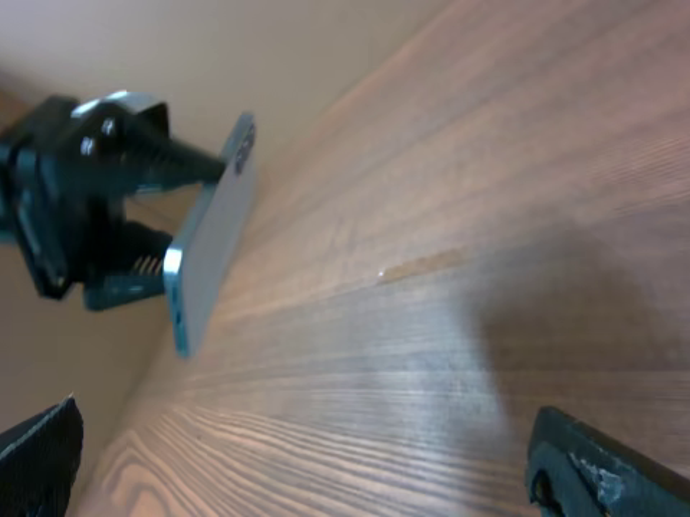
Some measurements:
The real-world distance between point column 391, row 194 and point column 643, row 322 is approximately 26.5 centimeters.
Of point column 391, row 194 and point column 667, row 408, the more remote from the camera is point column 391, row 194.
Between point column 117, row 477 and point column 643, row 322, the one lying at greater depth is point column 117, row 477.
